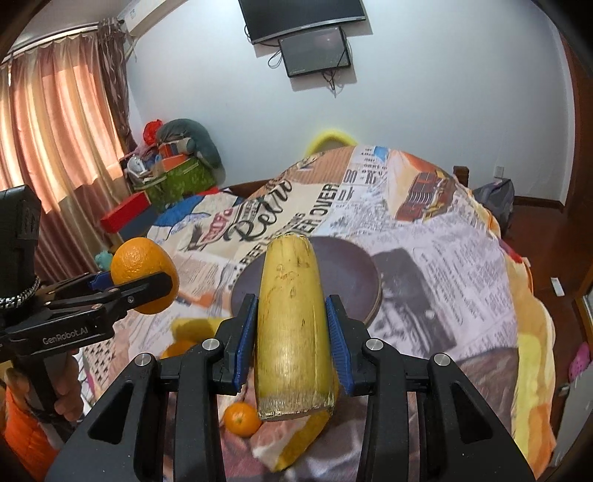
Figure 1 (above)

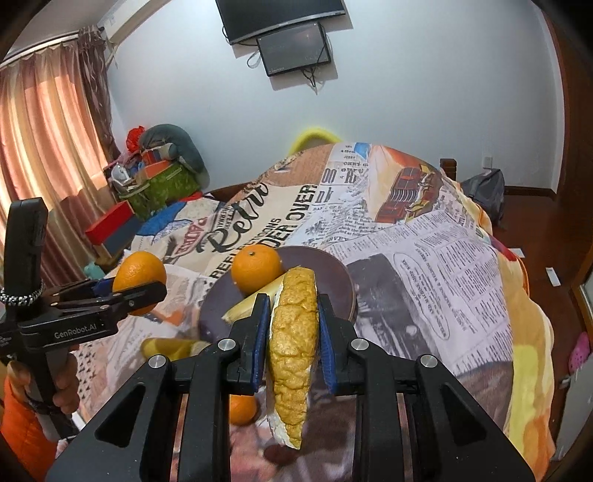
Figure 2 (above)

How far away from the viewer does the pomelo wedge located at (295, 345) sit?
I'd estimate 8.6cm.
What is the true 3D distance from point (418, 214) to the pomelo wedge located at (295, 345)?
~35.8cm
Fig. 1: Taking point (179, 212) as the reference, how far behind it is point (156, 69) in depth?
23.4cm more distance.
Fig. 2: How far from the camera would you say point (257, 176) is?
It's about 164.1cm away.
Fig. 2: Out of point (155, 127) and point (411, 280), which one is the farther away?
Point (155, 127) is further.
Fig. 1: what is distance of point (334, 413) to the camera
16.0cm from the camera.
